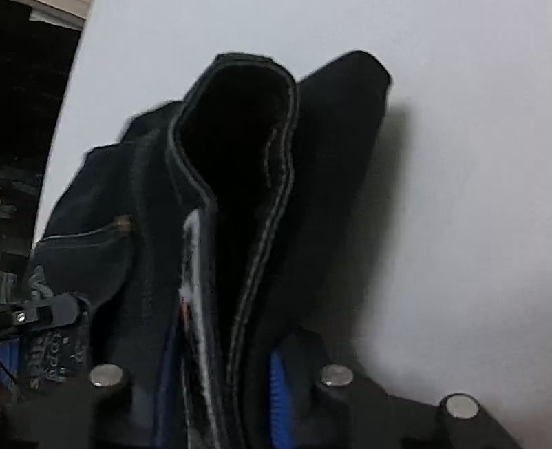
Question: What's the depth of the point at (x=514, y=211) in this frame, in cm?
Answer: 11.8 cm

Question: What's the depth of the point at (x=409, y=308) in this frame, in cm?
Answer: 13.8 cm

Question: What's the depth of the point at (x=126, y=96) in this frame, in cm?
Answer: 38.0 cm

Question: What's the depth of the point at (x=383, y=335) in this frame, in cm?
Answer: 14.2 cm

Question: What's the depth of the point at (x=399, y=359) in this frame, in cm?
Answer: 13.5 cm

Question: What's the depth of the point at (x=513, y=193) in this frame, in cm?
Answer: 11.9 cm

